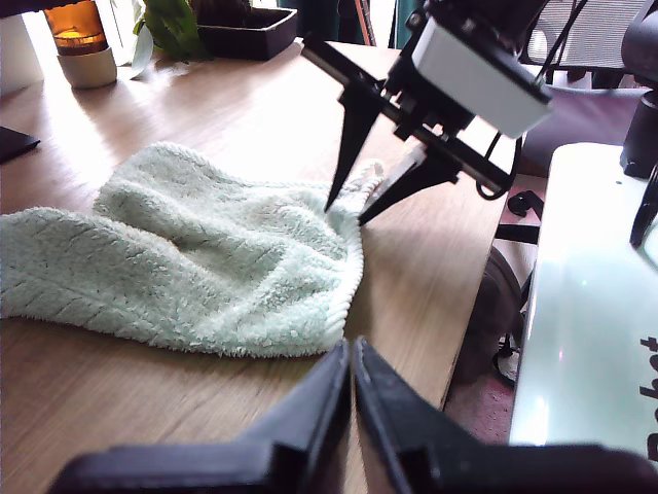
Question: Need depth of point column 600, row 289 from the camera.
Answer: 29.2 centimeters

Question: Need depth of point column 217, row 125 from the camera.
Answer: 49.1 centimeters

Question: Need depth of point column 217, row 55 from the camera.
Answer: 68.5 centimeters

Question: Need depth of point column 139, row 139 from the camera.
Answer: 46.5 centimeters

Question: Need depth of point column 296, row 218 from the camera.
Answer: 34.6 centimeters

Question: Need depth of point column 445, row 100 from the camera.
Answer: 28.8 centimeters

